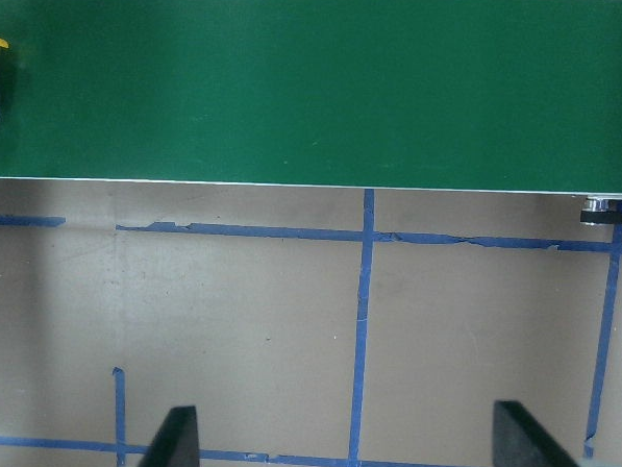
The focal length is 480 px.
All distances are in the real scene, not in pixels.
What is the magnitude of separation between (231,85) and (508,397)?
0.40m

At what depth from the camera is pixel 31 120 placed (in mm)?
393

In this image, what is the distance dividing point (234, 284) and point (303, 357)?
3.97 inches

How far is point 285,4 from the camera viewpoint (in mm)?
378

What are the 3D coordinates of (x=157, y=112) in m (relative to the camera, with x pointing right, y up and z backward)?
(-0.123, 0.097, -0.388)

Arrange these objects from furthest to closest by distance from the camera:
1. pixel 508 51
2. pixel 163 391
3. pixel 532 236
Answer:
pixel 163 391
pixel 532 236
pixel 508 51

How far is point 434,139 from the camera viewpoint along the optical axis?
15.10 inches

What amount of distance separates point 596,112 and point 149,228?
40.1cm

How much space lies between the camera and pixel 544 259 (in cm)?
46.4

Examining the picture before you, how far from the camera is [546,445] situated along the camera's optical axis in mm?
117

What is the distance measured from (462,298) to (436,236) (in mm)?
67

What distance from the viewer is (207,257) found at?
1.553 ft

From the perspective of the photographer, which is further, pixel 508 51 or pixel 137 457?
pixel 137 457

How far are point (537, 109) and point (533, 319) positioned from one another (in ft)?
0.68

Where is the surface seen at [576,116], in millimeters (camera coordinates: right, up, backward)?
(207, 91, -380)

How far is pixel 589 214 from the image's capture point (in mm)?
418

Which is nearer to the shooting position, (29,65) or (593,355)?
(29,65)

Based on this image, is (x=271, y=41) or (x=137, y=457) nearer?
(x=271, y=41)

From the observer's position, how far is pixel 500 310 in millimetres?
472

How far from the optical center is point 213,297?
47.8cm

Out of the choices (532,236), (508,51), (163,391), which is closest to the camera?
(508,51)

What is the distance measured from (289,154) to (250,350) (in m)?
0.21

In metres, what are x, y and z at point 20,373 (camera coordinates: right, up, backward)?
(-0.301, -0.145, -0.494)
